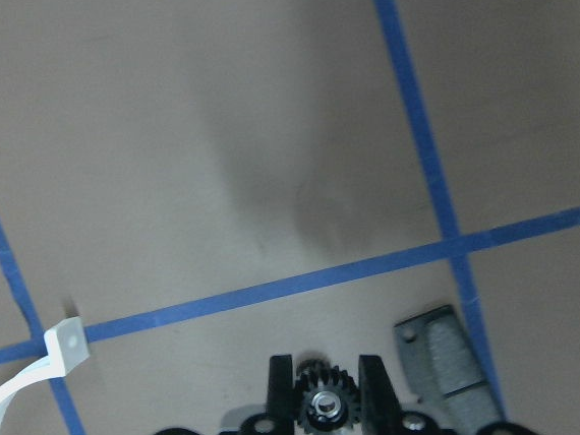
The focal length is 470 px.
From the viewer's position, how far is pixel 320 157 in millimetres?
247

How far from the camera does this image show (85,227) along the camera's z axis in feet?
0.852

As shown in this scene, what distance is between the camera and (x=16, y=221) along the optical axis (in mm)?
260

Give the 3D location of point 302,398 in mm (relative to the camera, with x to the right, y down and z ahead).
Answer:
(4, 51, 134)

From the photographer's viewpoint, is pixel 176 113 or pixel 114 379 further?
pixel 114 379

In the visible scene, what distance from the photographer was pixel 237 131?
24.7cm

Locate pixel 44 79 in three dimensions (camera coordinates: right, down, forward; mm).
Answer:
(-129, -72, 246)

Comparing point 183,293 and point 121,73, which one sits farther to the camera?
point 183,293

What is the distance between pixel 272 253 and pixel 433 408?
125 mm

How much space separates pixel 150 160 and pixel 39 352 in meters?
0.132

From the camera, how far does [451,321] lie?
0.251 metres

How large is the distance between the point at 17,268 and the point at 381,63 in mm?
228

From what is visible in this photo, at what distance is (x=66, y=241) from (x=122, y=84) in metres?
0.092

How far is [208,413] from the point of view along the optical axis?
0.277 m

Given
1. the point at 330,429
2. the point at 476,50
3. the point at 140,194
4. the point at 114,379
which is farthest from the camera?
the point at 114,379

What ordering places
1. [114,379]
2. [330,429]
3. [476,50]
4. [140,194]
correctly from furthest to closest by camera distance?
1. [114,379]
2. [140,194]
3. [476,50]
4. [330,429]

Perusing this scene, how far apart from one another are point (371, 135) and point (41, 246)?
0.191 metres

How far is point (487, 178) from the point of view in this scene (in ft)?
0.806

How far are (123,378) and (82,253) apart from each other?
0.077 metres

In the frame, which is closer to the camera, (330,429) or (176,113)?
(330,429)

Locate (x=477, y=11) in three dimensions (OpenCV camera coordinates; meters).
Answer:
(0.092, -0.101, 0.231)

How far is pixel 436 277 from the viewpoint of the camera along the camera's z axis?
25.6 cm

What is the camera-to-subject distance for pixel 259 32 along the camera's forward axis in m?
0.237
